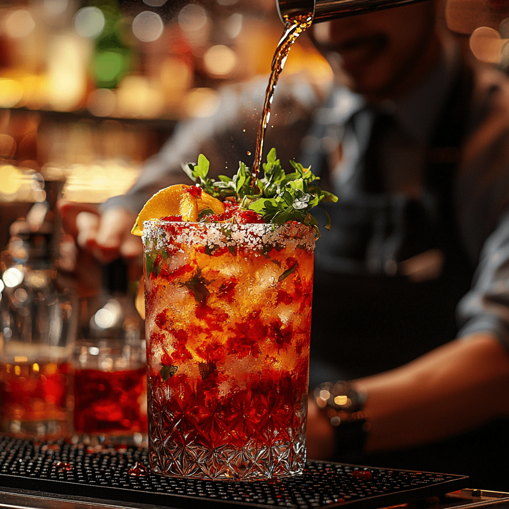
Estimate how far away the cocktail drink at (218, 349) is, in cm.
82.9
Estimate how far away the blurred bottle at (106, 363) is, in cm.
96.2
